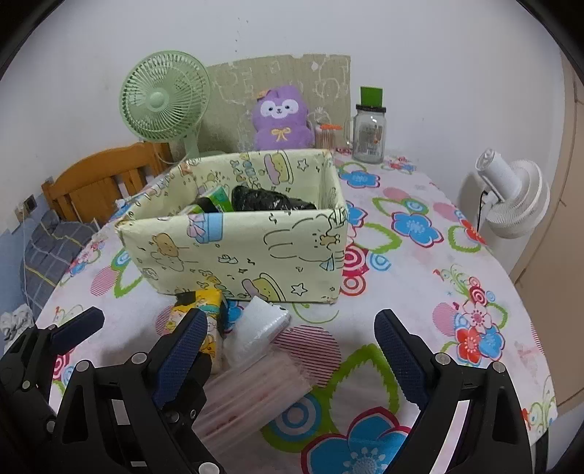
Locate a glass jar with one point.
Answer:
[369,134]

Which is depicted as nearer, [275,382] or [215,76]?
[275,382]

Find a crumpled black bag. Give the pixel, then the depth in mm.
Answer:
[270,201], 216 mm

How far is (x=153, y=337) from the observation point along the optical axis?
0.18 meters

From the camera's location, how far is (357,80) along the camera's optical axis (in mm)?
455

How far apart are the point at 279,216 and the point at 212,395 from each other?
13.1cm

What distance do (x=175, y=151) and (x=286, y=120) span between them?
392mm

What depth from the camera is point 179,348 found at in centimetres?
7.8

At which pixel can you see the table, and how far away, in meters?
[419,263], 0.230 meters

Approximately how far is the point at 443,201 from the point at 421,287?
0.777ft

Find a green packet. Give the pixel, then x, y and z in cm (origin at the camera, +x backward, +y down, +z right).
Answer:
(215, 198), at (-26.1, -6.2, -9.1)

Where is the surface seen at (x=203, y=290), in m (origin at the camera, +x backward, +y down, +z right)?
(-0.189, 0.037, -0.078)

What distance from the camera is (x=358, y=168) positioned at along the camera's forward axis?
1.480 feet

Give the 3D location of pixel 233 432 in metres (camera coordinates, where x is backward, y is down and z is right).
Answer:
(-0.107, 0.119, -0.037)

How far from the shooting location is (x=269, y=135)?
0.46m

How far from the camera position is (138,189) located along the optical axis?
2.151 feet

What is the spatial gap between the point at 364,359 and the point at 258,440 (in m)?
0.10

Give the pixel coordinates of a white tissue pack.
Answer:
(259, 328)

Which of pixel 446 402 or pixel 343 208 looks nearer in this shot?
pixel 446 402

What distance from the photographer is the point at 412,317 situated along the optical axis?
0.589 ft

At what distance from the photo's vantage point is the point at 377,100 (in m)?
0.39

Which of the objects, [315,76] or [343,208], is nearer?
[343,208]

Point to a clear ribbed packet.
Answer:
(252, 397)
